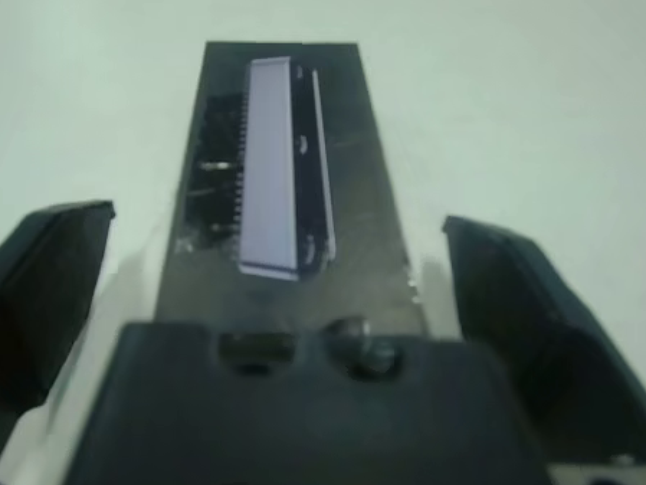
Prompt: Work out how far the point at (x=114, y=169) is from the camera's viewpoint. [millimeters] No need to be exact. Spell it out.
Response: One hundred fifty-three millimetres

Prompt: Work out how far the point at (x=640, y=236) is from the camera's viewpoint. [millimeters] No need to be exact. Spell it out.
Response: One hundred forty-seven millimetres

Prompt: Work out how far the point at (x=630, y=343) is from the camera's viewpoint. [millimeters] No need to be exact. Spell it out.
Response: One hundred twenty-four millimetres

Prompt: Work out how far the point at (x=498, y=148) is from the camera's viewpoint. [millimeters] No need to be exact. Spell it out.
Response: One hundred seventy-one millimetres

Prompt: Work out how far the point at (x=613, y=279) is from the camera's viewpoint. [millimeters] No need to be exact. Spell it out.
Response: One hundred thirty-seven millimetres

